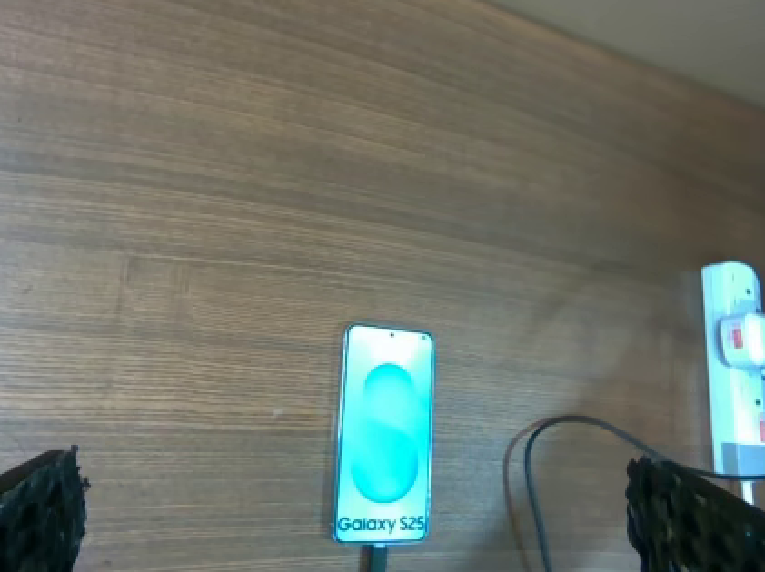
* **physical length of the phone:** 14.4 centimetres.
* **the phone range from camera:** 42.1 centimetres.
